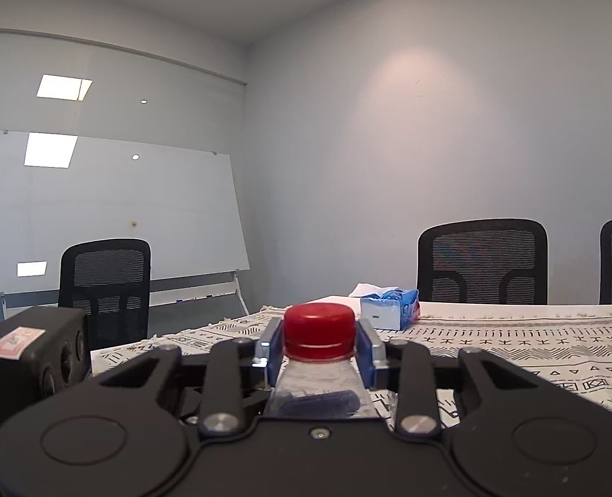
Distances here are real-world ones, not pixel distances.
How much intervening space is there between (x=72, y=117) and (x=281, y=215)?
60.86 inches

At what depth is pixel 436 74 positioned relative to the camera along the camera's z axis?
1606 millimetres

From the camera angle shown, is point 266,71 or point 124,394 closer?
point 124,394

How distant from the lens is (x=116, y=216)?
5.486 feet

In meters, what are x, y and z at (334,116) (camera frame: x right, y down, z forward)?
(0.173, -0.841, 2.038)

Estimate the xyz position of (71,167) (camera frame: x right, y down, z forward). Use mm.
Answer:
(-1300, -442, 1497)

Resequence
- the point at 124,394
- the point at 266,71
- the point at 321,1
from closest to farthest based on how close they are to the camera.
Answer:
the point at 124,394 < the point at 321,1 < the point at 266,71

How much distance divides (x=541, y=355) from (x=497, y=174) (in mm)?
1278

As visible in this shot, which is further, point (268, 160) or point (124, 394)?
point (268, 160)

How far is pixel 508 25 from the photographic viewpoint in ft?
4.246

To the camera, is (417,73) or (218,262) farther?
(218,262)

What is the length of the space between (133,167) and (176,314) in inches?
36.10

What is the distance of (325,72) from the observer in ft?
6.823

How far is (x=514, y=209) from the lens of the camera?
139.3 centimetres

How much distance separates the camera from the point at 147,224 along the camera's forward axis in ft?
5.925

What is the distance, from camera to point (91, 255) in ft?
3.230

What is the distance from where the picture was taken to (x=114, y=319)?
93.8 cm

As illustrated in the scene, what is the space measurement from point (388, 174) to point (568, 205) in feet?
3.259

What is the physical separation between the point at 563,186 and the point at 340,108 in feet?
4.577

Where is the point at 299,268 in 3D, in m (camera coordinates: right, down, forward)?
(-0.041, 0.129, 2.196)

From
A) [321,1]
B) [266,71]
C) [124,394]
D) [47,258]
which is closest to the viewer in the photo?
[124,394]

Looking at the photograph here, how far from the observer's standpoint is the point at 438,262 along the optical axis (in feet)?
3.425

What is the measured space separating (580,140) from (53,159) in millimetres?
2686
